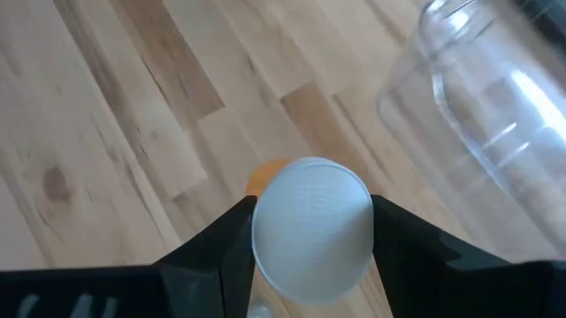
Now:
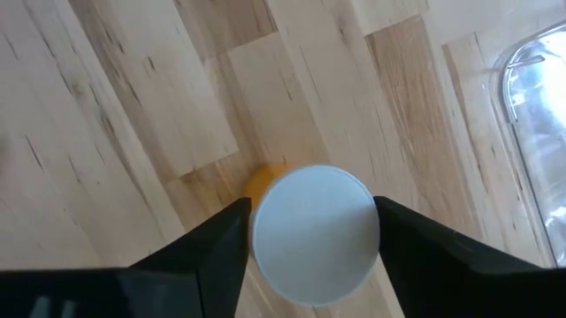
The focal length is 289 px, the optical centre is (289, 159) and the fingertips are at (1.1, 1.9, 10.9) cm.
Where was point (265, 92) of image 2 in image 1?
[221, 141]
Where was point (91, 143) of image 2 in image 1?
[120, 186]
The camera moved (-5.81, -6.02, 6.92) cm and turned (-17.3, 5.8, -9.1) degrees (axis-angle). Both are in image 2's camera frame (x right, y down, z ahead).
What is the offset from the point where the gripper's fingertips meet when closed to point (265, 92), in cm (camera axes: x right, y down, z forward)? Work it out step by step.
Match in image 1: (221, 141)
Lens distortion: small
With the camera's turn undone = (221, 141) rotated by (17.3, -5.8, 9.1) degrees = (194, 32)
Disparity in x = 194 − 265 = -71 px
Pixels from centre = 194 − 289 = -95 px
Depth = (focal length × move right − pixels from centre × move ahead) ÷ disparity = (289 × (-5.81) − (-95) × 6.92) ÷ (-71) = (-1679.09 − (-657.4)) ÷ (-71) = -1021.69 ÷ (-71) = 14.4 cm
Right of the camera = (x − centre x) × depth ÷ focal length = (265 − 289) × 14.4 ÷ 289 = -1.2 cm
Down from the camera = (y − centre y) × depth ÷ focal length = (92 − 159) × 14.4 ÷ 289 = -3.3 cm
Offset = (right, down, depth) − fingertips = (-1.2, -3.3, 14.4) − (1.1, 1.9, 10.9) = (-2.3, -5.2, 3.5) cm
Between the fingers? no
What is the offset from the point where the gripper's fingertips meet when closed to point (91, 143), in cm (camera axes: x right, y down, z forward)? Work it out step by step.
Match in image 1: (120, 186)
Lens distortion: small
With the camera's turn undone = (120, 186) rotated by (17.3, -5.8, 9.1) degrees = (76, 64)
Disparity in y = 64 − 143 = -79 px
Pixels from centre = 64 − 159 = -95 px
Depth = (focal length × move down − pixels from centre × move ahead) ÷ disparity = (289 × (-6.02) − (-95) × 6.92) ÷ (-79) = (-1739.78 − (-657.4)) ÷ (-79) = -1082.38 ÷ (-79) = 13.7 cm
Right of the camera = (x − centre x) × depth ÷ focal length = (91 − 289) × 13.7 ÷ 289 = -9.4 cm
Down from the camera = (y − centre y) × depth ÷ focal length = (143 − 159) × 13.7 ÷ 289 = -0.8 cm
Offset = (right, down, depth) − fingertips = (-9.4, -0.8, 13.7) − (1.1, 1.9, 10.9) = (-10.5, -2.7, 2.8) cm
Between the fingers? no
